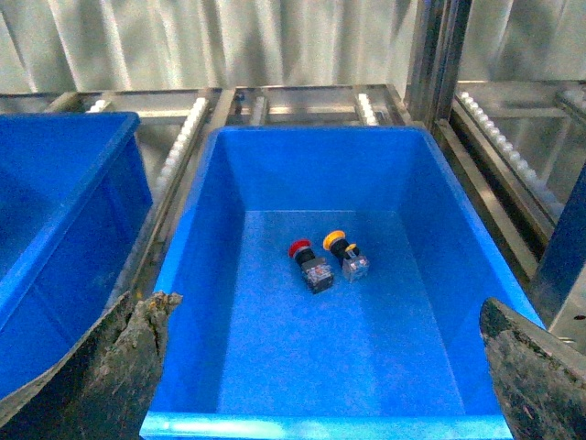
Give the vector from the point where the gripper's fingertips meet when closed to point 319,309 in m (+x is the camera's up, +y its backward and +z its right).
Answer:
(-0.098, -0.418, 0.029)

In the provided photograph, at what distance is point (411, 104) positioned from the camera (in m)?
0.959

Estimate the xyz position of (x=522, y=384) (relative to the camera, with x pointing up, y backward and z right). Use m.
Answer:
(-0.036, -0.082, 0.052)

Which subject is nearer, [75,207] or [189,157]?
[75,207]

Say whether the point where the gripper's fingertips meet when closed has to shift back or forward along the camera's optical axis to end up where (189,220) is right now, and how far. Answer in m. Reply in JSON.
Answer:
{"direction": "forward", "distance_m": 0.320}

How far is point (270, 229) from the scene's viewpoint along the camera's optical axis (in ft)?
2.168

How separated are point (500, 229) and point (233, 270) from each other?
1.559ft

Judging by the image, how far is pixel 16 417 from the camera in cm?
6.0

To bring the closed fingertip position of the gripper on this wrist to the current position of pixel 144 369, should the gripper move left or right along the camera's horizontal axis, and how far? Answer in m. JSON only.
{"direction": "left", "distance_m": 0.043}

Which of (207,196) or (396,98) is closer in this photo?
(207,196)

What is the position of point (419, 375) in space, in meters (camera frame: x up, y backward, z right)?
(-0.183, -0.439, 0.153)

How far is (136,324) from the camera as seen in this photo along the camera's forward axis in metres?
0.084

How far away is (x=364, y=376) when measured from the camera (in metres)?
0.441

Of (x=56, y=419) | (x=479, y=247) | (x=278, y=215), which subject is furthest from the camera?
(x=278, y=215)

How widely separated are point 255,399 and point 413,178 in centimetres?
42.0

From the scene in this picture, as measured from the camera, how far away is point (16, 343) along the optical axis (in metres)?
0.340

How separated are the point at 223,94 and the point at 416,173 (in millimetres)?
651

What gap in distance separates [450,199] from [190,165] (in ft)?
1.878

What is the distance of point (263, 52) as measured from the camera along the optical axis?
1015mm

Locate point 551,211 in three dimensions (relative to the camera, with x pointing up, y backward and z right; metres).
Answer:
(0.025, -0.684, 0.489)

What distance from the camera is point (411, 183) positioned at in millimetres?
622

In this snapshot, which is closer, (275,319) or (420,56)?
(275,319)

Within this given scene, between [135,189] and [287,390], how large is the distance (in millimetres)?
418

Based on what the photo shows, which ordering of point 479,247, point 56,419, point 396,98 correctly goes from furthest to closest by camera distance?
point 396,98, point 479,247, point 56,419

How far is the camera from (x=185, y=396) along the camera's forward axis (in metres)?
0.379

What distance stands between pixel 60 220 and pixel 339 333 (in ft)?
1.187

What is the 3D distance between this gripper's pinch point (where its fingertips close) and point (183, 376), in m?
0.331
